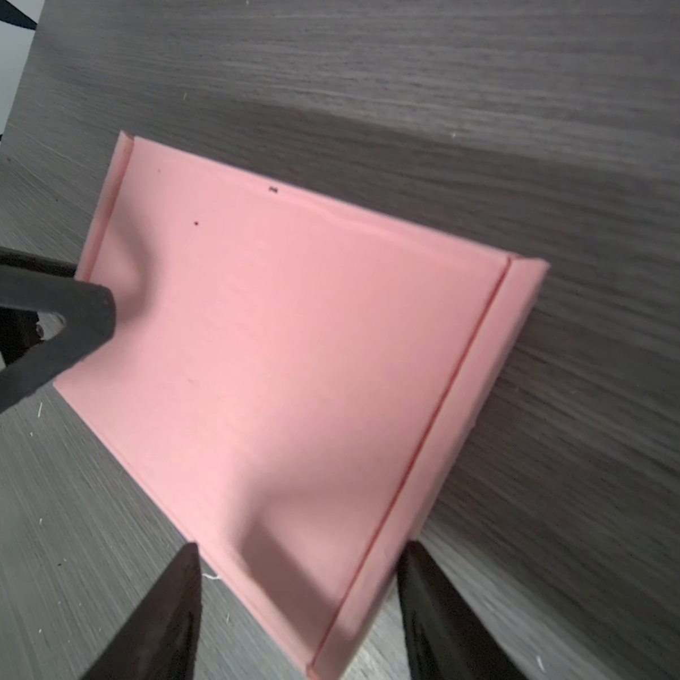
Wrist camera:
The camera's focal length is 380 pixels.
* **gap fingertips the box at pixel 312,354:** 4.8 cm.
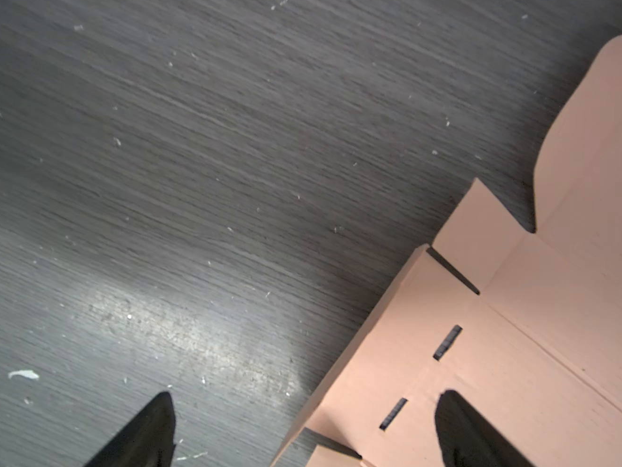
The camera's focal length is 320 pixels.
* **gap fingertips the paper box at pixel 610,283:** 16.8 cm.
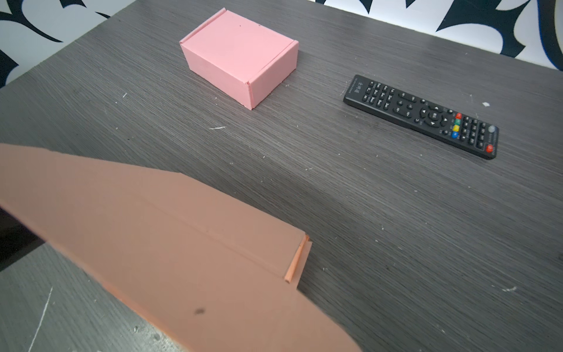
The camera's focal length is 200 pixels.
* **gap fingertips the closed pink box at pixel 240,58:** 28.0 cm.
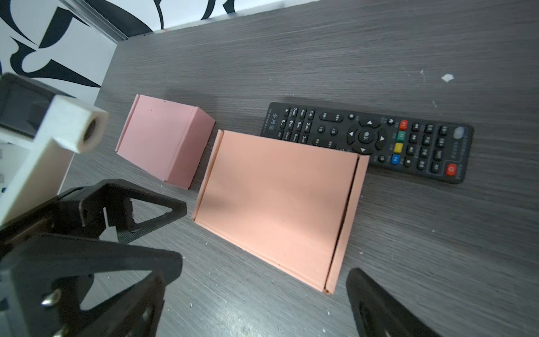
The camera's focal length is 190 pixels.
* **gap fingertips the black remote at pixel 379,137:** 15.2 cm.
